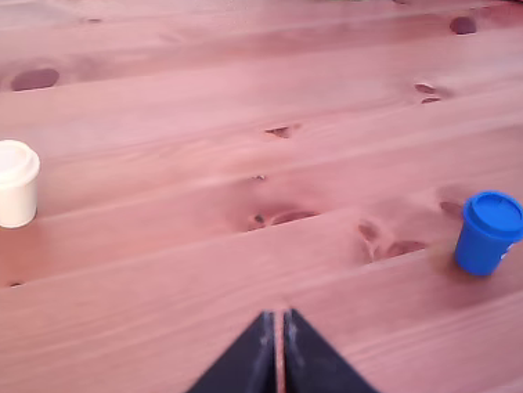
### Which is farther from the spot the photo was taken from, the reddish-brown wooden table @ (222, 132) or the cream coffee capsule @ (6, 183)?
the reddish-brown wooden table

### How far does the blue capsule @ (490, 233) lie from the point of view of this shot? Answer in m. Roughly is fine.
approximately 0.35 metres

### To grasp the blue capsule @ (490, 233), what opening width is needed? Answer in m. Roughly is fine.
approximately 0.03 metres

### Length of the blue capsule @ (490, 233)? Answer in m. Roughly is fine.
approximately 0.05 metres

